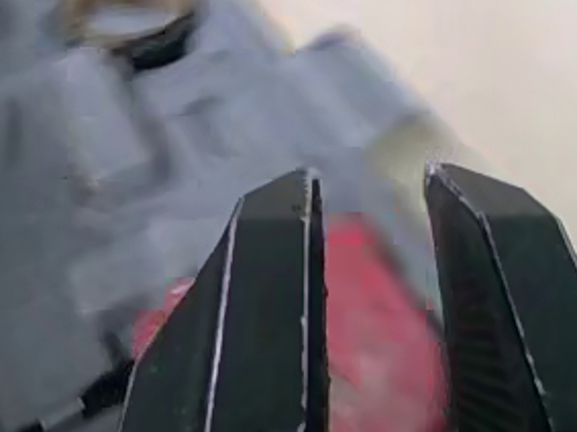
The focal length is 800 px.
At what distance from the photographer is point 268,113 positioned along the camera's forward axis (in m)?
0.219

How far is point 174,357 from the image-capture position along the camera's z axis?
6.7 centimetres

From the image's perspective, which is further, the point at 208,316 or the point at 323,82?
the point at 323,82

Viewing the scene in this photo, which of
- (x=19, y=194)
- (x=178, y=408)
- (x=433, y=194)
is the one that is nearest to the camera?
(x=178, y=408)

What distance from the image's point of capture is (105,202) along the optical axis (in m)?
0.200

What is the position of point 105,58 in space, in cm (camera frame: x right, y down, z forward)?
(-5.4, -4.6, 23.2)

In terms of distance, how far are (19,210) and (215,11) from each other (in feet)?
0.300

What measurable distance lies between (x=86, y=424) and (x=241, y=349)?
0.357ft

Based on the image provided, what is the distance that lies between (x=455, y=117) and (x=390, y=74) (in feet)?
0.082

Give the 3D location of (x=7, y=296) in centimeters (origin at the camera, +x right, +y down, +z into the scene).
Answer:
(-6.3, 1.8, 18.2)

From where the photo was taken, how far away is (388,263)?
18.2cm

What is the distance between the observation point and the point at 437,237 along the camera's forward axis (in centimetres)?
9.4

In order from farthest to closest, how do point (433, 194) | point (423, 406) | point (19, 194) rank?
point (19, 194) → point (423, 406) → point (433, 194)

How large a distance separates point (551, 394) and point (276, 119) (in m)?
0.163

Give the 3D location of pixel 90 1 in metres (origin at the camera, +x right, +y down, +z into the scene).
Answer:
(-0.063, -0.068, 0.250)

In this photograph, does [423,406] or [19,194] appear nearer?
[423,406]

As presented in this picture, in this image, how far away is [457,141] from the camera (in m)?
0.228

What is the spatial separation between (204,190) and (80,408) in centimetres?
6.3

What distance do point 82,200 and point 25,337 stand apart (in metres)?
0.039

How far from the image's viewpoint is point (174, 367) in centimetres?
6.6

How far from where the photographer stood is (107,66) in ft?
0.755

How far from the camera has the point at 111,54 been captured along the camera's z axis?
0.234 meters

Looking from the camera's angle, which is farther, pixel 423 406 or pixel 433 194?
pixel 423 406
